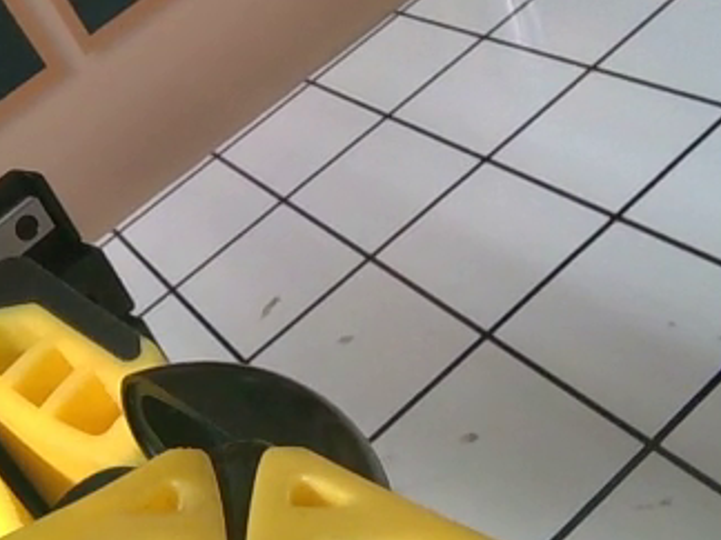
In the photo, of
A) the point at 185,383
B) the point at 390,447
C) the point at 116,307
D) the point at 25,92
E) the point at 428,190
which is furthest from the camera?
the point at 25,92

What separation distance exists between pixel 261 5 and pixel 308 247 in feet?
0.935

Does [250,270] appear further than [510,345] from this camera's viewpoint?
Yes

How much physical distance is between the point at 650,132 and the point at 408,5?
279mm

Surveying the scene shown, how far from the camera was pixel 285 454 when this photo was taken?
90 millimetres

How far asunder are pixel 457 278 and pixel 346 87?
0.785 feet

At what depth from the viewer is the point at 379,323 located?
51.1cm

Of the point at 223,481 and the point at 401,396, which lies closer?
the point at 223,481

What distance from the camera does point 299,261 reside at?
57.0 centimetres

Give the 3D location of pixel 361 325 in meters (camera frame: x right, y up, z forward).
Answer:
(-0.001, -0.031, 0.514)

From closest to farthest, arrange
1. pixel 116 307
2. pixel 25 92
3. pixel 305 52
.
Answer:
pixel 116 307, pixel 25 92, pixel 305 52

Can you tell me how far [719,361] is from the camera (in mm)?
428

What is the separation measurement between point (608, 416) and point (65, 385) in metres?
0.328

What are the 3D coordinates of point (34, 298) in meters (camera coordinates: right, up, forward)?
(-0.060, -0.006, 0.156)

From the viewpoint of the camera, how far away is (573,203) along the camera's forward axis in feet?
1.723

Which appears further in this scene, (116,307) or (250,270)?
(250,270)

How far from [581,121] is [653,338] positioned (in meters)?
0.175

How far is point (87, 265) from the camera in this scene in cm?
20.0

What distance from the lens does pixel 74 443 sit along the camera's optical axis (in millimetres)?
136

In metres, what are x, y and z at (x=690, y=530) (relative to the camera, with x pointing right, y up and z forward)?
(0.128, -0.101, 0.382)

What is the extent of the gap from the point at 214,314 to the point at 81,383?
0.421m

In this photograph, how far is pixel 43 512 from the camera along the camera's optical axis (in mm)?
134

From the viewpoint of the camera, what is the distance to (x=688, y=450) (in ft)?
1.329
